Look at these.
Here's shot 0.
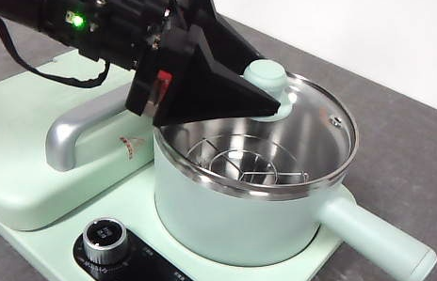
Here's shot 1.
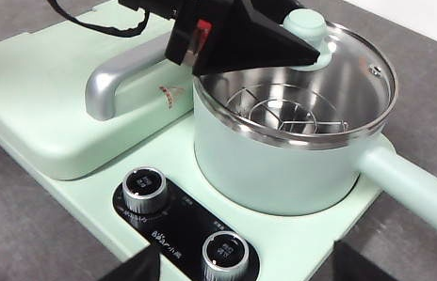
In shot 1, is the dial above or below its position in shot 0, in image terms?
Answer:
above
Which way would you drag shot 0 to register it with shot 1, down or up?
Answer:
up
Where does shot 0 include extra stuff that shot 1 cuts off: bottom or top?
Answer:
top
